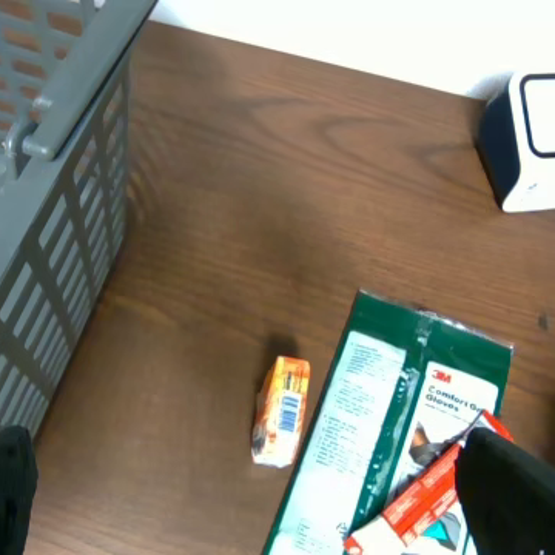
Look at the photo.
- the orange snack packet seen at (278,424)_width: 3.5 centimetres
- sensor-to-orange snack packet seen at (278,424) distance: 35.5 centimetres
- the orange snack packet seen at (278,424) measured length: 7.7 centimetres
